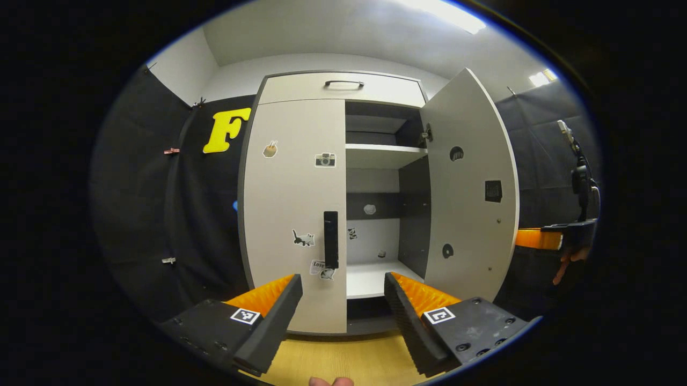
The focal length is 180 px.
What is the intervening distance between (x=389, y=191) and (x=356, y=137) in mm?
305

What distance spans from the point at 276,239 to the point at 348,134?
570mm

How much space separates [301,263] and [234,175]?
0.63 metres

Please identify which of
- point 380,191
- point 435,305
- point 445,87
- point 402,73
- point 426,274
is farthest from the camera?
point 402,73

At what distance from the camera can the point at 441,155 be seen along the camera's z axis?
35.4 cm

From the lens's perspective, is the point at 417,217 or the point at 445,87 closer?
the point at 445,87

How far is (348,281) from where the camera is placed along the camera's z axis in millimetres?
512

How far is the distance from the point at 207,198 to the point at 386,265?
3.080 ft

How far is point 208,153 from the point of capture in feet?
2.30

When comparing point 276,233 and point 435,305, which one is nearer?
point 435,305

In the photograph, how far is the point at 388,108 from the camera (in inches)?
17.82

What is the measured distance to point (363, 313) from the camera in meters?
0.49

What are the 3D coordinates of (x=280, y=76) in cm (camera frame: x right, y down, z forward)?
(-20.6, -45.2, 41.6)

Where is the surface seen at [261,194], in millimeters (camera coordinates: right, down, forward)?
(-195, -2, 379)

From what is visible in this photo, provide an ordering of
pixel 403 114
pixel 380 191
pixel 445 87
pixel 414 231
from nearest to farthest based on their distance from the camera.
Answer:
pixel 445 87 → pixel 403 114 → pixel 414 231 → pixel 380 191

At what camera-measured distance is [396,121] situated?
0.56 m

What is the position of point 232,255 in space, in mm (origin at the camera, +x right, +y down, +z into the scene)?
(-572, 358, 705)

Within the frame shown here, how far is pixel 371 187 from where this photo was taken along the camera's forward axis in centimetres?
70.4

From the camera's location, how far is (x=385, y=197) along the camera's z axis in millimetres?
704

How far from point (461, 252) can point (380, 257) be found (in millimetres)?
468

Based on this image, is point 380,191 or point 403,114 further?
point 380,191

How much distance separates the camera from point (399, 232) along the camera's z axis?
0.70 m

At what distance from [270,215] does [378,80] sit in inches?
21.82
